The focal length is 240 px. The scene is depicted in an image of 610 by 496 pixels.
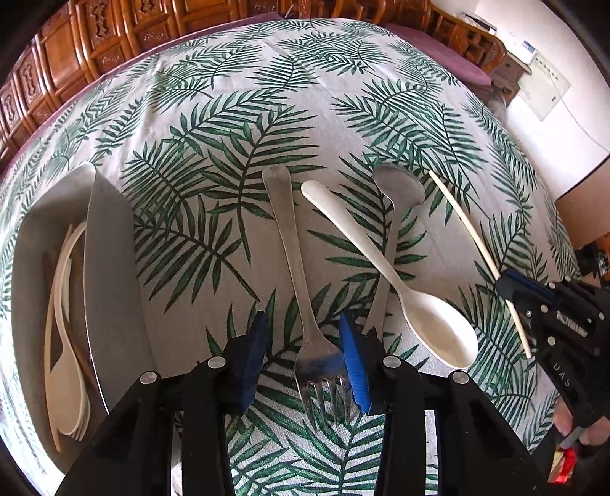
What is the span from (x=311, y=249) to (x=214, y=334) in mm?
77

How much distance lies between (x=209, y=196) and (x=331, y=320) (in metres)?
0.114

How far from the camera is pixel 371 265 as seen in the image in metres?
0.141

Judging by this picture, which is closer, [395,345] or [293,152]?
[395,345]

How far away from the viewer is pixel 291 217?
0.147 metres

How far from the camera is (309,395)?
11.6cm

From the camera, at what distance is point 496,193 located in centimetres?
17.2

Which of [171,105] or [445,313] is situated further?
[171,105]

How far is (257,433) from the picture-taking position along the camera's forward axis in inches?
4.19

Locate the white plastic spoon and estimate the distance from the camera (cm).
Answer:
[397,279], 13.1 cm

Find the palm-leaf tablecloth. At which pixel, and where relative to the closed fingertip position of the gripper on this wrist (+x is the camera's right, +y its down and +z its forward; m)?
(236, 126), offset (-0.058, -0.150, 0.042)

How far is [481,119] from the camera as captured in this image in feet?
0.714

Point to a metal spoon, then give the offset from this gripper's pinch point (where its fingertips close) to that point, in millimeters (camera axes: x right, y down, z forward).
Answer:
[397,216], offset (65, -65, 23)

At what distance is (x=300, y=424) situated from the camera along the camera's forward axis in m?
0.110

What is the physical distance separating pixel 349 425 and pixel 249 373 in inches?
3.04

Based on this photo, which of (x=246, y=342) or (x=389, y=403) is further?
(x=246, y=342)

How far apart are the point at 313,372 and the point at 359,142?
17.3 cm

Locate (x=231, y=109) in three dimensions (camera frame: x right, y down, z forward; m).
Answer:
(-0.069, -0.142, 0.181)

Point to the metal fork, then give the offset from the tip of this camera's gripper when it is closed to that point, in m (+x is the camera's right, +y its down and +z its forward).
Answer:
(294,275), offset (-0.006, -0.026, 0.006)

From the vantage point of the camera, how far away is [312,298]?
133 millimetres

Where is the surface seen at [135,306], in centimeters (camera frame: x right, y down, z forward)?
(-10.4, 2.9, 11.5)
